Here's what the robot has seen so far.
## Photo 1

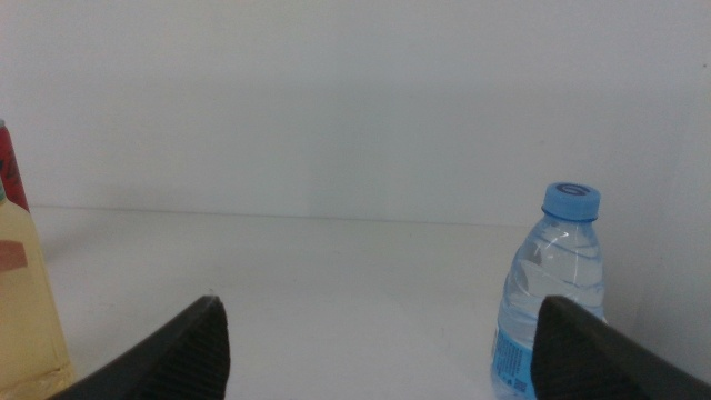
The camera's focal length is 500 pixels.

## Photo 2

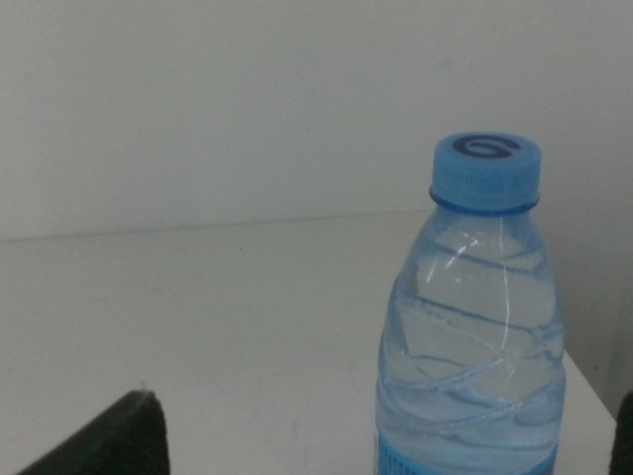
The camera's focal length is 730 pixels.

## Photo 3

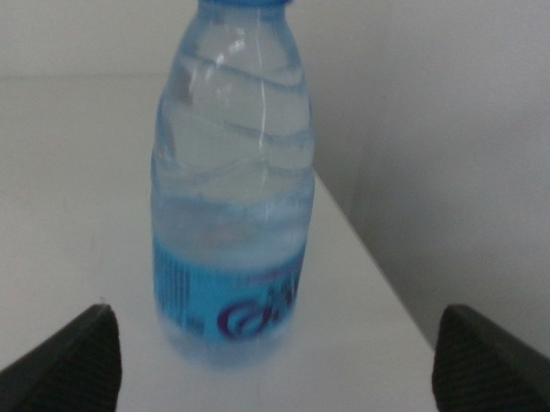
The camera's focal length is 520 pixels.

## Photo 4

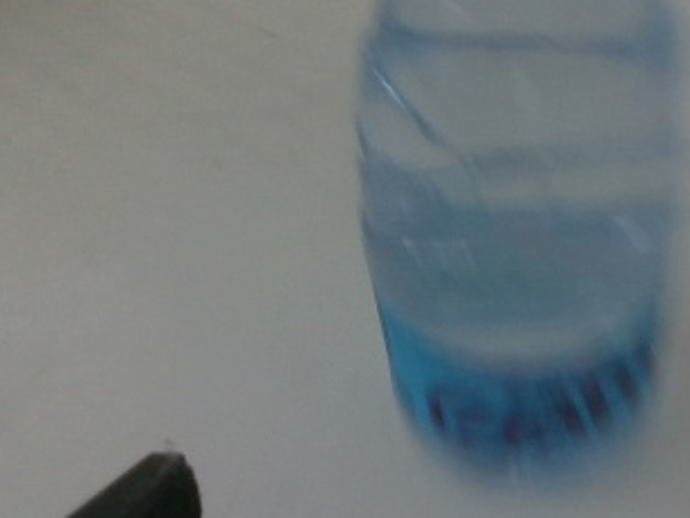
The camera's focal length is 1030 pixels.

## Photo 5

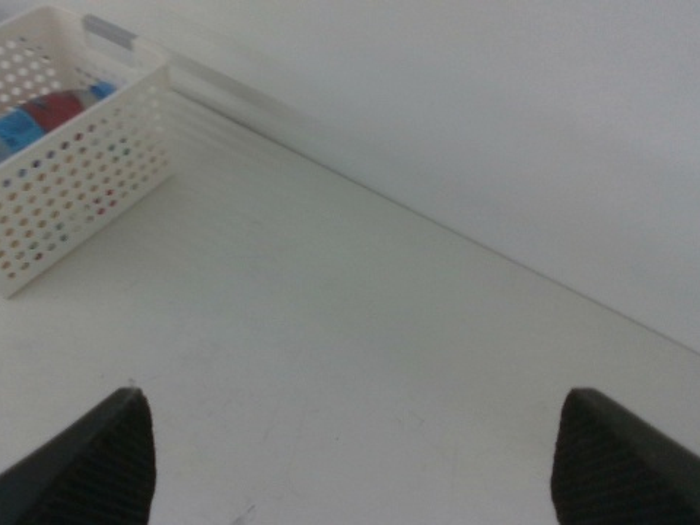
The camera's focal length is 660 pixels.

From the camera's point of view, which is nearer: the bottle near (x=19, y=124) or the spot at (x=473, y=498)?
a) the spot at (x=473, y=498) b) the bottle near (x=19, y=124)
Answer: a
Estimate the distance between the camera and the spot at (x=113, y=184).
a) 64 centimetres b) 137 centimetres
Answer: a
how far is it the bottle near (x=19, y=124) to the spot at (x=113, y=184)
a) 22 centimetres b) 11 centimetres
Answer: b
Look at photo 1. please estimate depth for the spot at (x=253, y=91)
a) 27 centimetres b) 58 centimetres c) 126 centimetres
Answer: b
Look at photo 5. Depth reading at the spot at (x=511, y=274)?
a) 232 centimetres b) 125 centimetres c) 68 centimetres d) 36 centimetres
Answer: c
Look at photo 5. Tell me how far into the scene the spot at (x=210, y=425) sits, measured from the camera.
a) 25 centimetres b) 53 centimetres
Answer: b
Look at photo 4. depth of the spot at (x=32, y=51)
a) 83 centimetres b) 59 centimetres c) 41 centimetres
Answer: c
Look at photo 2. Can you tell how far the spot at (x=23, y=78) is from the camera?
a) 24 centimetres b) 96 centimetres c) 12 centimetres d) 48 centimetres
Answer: d
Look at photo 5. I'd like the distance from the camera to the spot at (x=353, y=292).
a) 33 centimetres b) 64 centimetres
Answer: b
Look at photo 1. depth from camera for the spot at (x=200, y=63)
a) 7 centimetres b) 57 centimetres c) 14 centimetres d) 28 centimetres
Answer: b
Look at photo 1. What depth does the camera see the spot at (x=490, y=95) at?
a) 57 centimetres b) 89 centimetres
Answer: a
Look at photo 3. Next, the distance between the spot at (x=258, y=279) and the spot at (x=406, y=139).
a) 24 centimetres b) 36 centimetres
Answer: b
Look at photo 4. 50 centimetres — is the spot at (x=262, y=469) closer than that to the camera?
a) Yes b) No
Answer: a
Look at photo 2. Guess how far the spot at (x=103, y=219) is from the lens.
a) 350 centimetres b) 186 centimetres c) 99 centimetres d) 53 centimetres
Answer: d
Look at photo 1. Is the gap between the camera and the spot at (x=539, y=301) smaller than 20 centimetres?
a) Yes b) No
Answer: b
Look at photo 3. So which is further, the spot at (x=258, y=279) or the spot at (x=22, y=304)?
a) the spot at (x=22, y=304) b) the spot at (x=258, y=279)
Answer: a
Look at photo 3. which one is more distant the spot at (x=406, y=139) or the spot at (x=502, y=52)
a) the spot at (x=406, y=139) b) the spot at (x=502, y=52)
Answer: a
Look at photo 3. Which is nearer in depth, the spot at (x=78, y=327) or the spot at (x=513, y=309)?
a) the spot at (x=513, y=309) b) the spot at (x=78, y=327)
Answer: b
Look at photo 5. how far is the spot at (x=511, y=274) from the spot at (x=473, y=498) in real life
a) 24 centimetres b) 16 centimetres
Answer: a
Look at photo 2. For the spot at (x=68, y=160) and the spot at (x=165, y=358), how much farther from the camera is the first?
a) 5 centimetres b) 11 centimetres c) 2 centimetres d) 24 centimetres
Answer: b
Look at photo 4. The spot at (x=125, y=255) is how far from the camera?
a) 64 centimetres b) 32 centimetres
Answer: b
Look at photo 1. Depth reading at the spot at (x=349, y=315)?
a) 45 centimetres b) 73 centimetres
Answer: a
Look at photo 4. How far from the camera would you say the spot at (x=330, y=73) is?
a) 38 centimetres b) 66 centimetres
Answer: a
